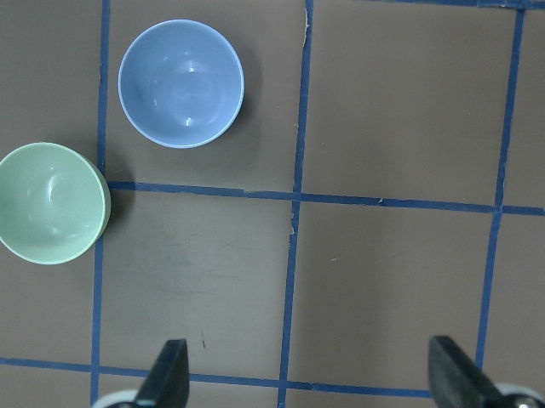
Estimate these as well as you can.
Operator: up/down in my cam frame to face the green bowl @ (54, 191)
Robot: up
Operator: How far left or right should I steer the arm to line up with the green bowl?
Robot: left by 282 millimetres
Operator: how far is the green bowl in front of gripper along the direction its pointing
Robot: 322 millimetres
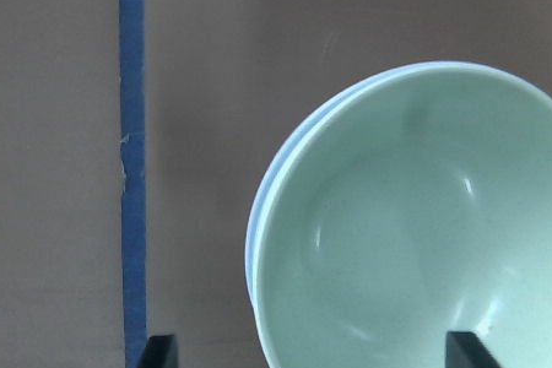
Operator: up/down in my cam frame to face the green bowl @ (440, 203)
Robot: up
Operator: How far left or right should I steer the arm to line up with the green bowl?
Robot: right by 63 millimetres
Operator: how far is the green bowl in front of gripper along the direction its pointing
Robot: 91 millimetres
